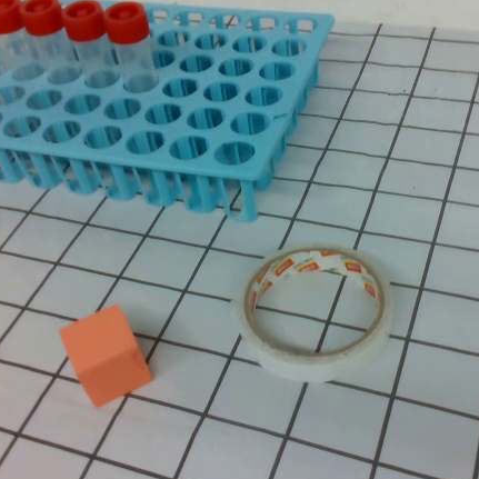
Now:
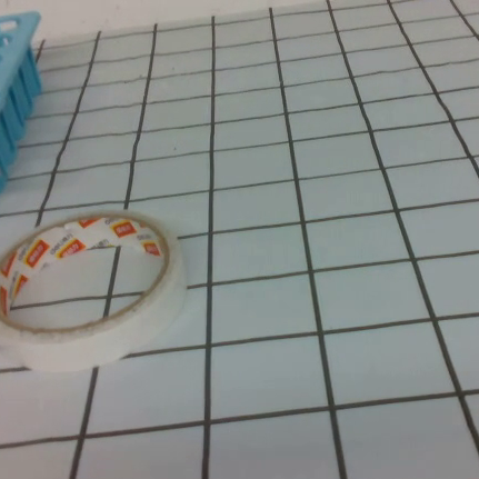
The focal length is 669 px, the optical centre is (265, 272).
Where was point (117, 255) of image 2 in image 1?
[342, 283]
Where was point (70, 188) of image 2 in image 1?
[319, 203]
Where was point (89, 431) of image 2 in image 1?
[292, 435]
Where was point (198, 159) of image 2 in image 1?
[430, 206]
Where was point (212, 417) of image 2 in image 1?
[380, 460]
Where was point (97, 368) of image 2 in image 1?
[306, 383]
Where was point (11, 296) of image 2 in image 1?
[258, 296]
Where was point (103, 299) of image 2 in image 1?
[323, 323]
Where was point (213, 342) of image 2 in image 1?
[397, 395]
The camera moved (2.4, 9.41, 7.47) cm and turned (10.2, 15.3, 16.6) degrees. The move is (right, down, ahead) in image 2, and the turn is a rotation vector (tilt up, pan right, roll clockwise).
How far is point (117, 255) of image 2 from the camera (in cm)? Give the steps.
Same point in image 1: (342, 283)
Lens distortion: small
With the camera's turn undone = (342, 283) rotated by (-10.2, -15.3, -16.6) degrees = (182, 406)
Parallax in y = 406 − 255 = 151 px
Pixels from centre = 406 − 272 = 134 px
Depth = (focal length × move down − pixels from centre × move ahead) ÷ parallax = (669 × 9.41 − 134 × 7.47) ÷ 151 = (6295.29 − 1000.98) ÷ 151 = 5294.31 ÷ 151 = 35.1 cm
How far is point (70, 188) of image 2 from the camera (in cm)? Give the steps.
Same point in image 1: (319, 203)
Lens distortion: small
With the camera's turn undone = (319, 203) rotated by (-10.2, -15.3, -16.6) degrees = (136, 335)
Parallax in y = 335 − 188 = 147 px
Pixels from centre = 335 − 272 = 63 px
Depth = (focal length × move down − pixels from centre × move ahead) ÷ parallax = (669 × 9.41 − 63 × 7.47) ÷ 147 = (6295.29 − 470.61) ÷ 147 = 5824.68 ÷ 147 = 39.6 cm
